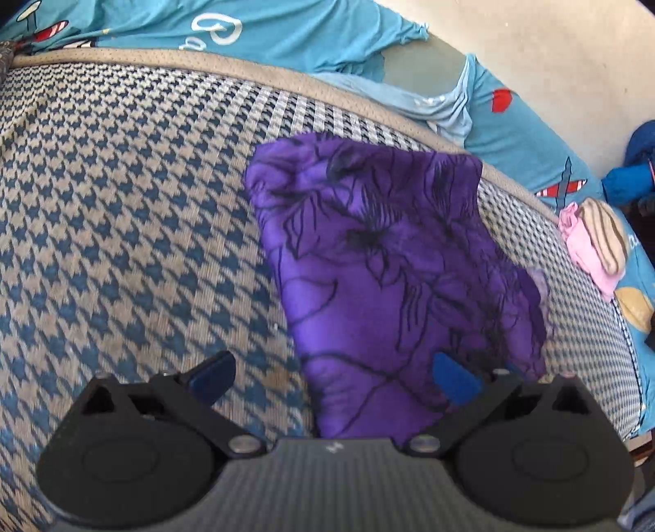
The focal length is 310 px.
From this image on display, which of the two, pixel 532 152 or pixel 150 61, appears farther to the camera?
pixel 532 152

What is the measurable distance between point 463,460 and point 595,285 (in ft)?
2.422

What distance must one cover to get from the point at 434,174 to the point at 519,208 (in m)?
0.342

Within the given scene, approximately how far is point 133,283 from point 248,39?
0.368 metres

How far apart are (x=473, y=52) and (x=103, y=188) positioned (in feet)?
2.027

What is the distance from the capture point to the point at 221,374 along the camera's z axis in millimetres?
109

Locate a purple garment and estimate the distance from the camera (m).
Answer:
[380,262], 0.190 m

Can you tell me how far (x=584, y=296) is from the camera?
1.461 ft

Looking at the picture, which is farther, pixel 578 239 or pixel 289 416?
pixel 578 239

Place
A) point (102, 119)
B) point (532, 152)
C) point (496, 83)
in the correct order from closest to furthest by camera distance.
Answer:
point (102, 119)
point (496, 83)
point (532, 152)

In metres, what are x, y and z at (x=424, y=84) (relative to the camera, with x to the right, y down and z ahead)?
(0.141, -0.306, 0.393)

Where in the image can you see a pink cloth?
[585,249]

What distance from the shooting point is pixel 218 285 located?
0.186 metres

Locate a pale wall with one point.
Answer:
(532,49)

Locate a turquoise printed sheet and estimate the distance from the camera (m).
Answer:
(310,37), 0.323 m

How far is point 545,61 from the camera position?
398mm

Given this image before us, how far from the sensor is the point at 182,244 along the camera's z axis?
189 mm

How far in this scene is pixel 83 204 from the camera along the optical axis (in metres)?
0.163

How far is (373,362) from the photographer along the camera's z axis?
0.500ft

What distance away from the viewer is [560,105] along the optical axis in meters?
0.479

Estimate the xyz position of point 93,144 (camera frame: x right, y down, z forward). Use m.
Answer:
(-0.216, -0.120, 0.186)
